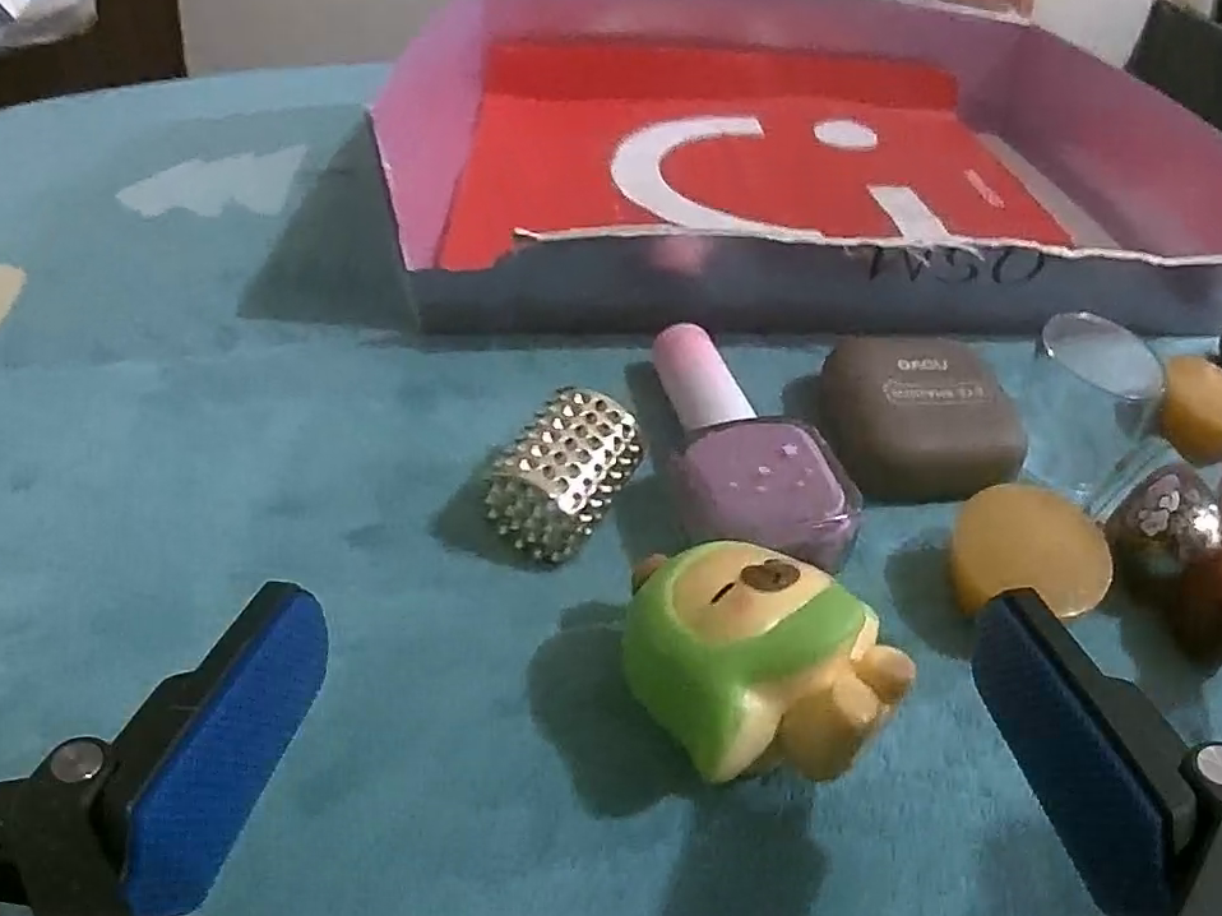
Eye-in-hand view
Q1. Ignoring the half of the frame that the part of the brown case at (919, 416) is in, which half remains to look at, left or right?
A1. left

Q2. When swapping the studded silver cylinder at (563, 475) and the purple nail polish bottle at (755, 475), which object travels toward the left of the frame: the purple nail polish bottle at (755, 475) or the studded silver cylinder at (563, 475)?
A2. the purple nail polish bottle

Q3. Which side should I shove the brown case at (919, 416) from, left or right, so it slides out of the frame across the closer side edge?
A3. left

Q4. If the studded silver cylinder at (563, 475) tows the purple nail polish bottle at (755, 475) behind it, which way is the pair heading in the image, right or left?
A4. left

